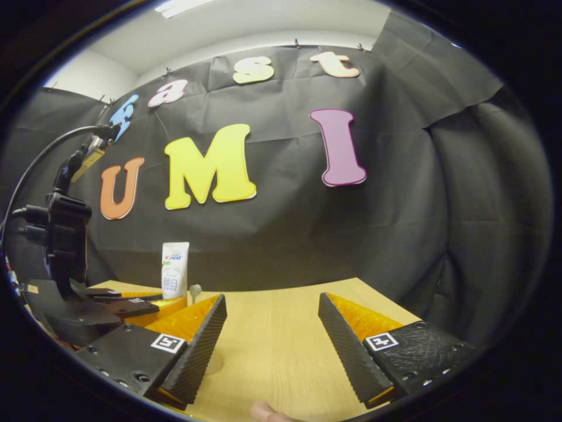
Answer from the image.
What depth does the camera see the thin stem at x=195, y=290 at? Around 233 millimeters
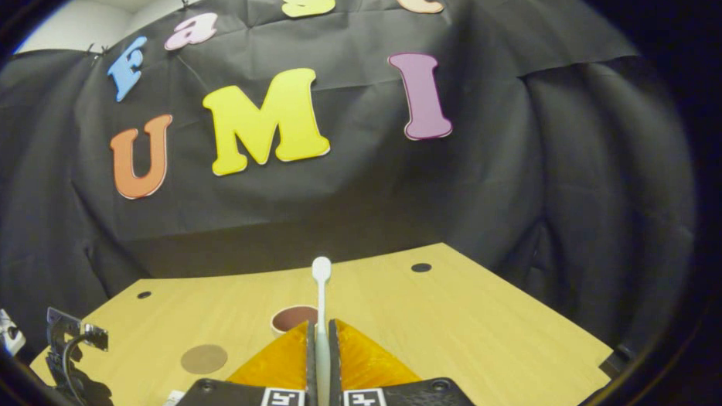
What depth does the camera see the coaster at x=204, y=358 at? Around 280 millimeters
